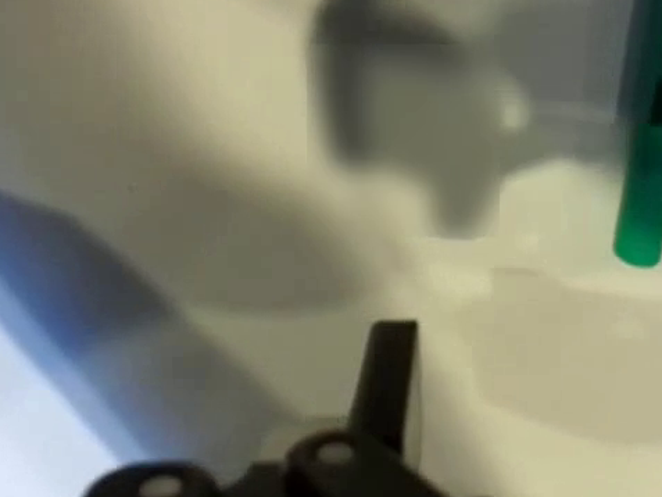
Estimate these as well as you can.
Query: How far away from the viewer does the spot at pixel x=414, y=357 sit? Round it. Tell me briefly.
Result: Somewhere near 6 inches.
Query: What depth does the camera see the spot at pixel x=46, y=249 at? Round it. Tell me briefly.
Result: Estimated at 8 inches.
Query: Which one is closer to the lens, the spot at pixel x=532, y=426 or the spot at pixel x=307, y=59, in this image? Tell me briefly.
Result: The spot at pixel x=307, y=59, it seems.
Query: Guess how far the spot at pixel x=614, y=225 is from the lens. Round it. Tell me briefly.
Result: Somewhere near 7 inches.
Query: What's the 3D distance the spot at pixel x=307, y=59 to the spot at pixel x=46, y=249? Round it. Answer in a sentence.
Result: I'd say 3 inches.
